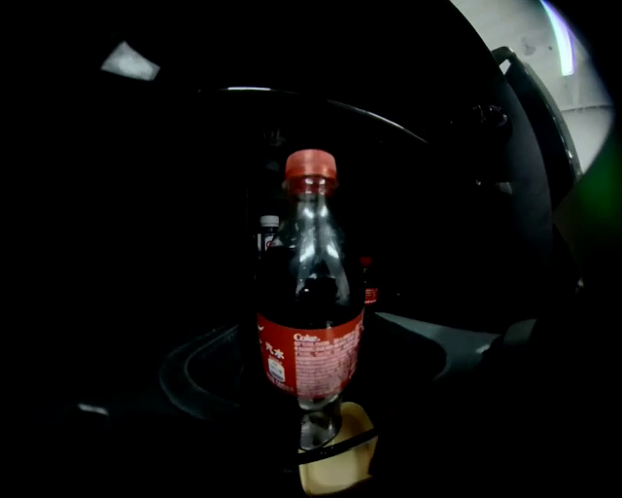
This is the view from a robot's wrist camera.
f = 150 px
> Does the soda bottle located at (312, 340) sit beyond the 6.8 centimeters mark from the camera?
nope
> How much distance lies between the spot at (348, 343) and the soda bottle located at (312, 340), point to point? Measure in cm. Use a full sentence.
The segment joining the spot at (348, 343) and the soda bottle located at (312, 340) has a length of 2.0 centimeters.
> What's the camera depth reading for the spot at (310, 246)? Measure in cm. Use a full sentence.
From where the picture was taken, the spot at (310, 246) is about 6.1 centimeters away.
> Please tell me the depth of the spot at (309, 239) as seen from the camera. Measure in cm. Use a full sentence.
Relative to the camera, the spot at (309, 239) sits at a depth of 6.2 centimeters.
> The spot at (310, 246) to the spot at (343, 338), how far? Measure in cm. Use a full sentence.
The straight-line distance between the spot at (310, 246) and the spot at (343, 338) is 4.4 centimeters.
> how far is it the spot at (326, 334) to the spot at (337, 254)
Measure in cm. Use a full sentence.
The straight-line distance between the spot at (326, 334) and the spot at (337, 254) is 3.4 centimeters.
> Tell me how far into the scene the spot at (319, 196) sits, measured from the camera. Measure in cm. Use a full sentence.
Seen from the camera, the spot at (319, 196) lies at a depth of 7.1 centimeters.
